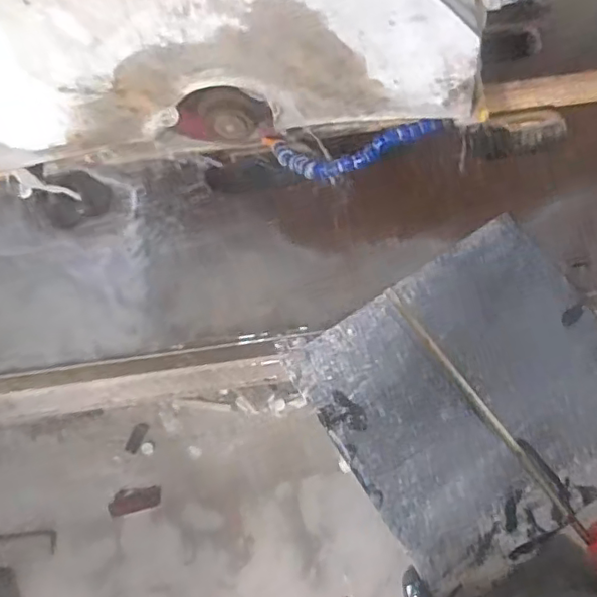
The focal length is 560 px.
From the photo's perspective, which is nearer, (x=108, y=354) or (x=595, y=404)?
(x=595, y=404)

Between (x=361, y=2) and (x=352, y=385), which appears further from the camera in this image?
(x=352, y=385)

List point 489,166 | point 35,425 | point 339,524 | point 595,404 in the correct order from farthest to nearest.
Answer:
point 35,425 → point 339,524 → point 489,166 → point 595,404

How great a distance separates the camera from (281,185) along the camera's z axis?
3.081 feet

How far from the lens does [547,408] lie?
0.725 m

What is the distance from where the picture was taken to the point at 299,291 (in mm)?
887

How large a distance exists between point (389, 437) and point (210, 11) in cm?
55.6

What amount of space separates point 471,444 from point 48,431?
131.7 cm

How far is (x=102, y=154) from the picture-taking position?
0.861 m

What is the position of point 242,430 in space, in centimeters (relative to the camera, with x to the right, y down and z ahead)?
(-14.3, 37.0, 159.2)

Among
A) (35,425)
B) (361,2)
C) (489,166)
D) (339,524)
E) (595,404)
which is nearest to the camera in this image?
(361,2)

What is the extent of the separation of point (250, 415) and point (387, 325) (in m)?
0.875

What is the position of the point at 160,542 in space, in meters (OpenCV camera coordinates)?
(-0.350, 0.644, 1.535)

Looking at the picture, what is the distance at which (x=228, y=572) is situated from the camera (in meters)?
1.479

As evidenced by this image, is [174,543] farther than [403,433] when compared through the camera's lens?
Yes

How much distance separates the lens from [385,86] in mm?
715

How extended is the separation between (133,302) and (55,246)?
0.555ft

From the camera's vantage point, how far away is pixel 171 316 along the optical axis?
35.98 inches

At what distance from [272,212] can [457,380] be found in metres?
0.407

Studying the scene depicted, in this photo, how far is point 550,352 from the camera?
2.462 feet

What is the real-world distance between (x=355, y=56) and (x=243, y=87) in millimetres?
151

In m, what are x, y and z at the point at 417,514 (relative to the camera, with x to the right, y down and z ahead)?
(0.158, 0.281, 0.703)

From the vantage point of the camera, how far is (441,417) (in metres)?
0.741
